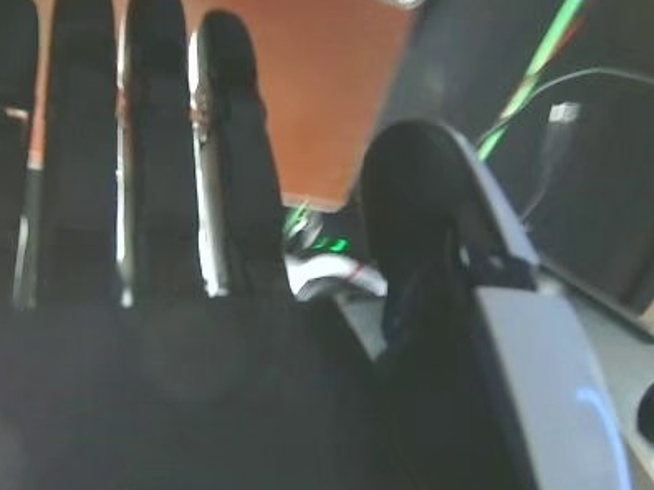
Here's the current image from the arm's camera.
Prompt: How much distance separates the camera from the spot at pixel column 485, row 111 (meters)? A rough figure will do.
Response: 0.83 m.

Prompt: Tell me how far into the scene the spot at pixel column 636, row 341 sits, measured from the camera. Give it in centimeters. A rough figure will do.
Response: 50 cm.

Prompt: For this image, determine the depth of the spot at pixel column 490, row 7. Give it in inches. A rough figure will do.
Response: 28 in.

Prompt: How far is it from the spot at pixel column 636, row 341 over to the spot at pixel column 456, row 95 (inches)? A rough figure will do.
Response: 17 in.

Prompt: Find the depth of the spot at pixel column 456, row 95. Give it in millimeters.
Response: 797 mm.

